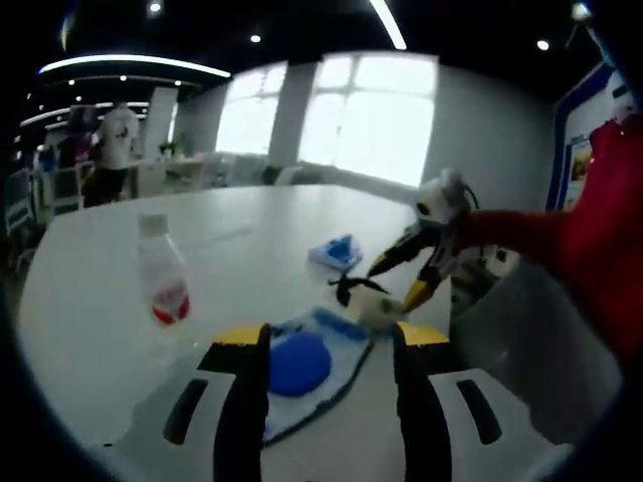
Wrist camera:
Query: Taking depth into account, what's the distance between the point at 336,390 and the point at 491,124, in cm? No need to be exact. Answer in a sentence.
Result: distance from the point at 336,390 to the point at 491,124 is roughly 270 cm
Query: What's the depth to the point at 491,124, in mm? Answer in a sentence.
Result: The point at 491,124 lies at roughly 1622 mm from the camera.
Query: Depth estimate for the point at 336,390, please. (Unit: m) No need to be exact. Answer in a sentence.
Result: The point at 336,390 has a depth from the camera of 0.19 m.
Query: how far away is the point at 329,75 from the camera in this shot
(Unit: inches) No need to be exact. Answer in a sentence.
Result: Along the camera's viewing axis, the point at 329,75 is 97 in out.
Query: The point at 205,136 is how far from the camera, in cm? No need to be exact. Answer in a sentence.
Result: In camera coordinates, the point at 205,136 has a depth of 395 cm.
